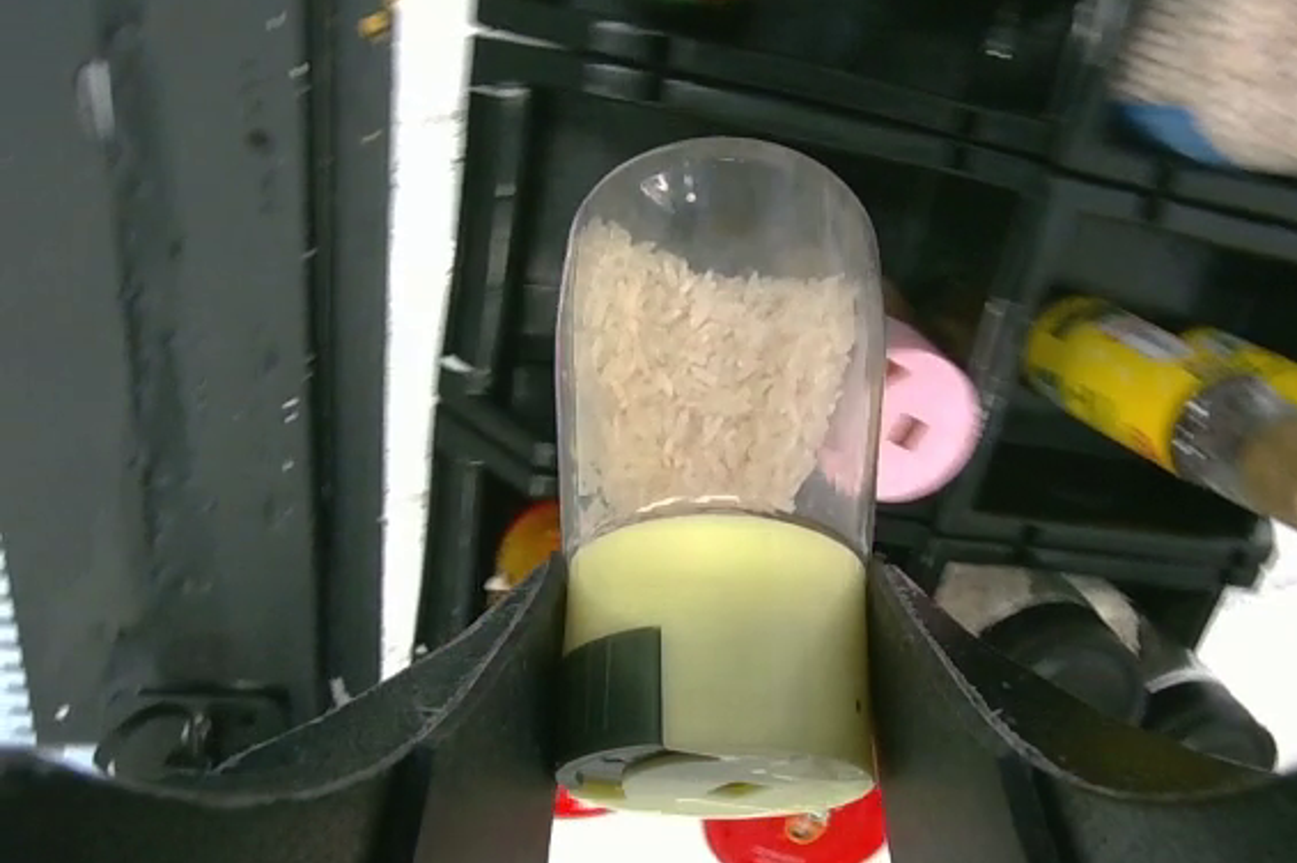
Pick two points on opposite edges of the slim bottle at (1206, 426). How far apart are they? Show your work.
True size ≈ 3.5 cm
Endpoints: (1182, 475), (1235, 368)
Apparent size = √((1235 - 1182)² + (475 - 368)²) = 119 px
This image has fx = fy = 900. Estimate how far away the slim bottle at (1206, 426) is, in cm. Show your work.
Depth = focal length · true size / apparent size = 900 · 3.5 / 119 = 26.5 cm
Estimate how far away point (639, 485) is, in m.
0.13
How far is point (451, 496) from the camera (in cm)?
32.1
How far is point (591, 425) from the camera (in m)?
0.14
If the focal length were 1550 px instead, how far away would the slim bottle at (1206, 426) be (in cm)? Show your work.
Depth = focal length · true size / apparent size = 1550 · 3.5 / 119 = 45.6 cm
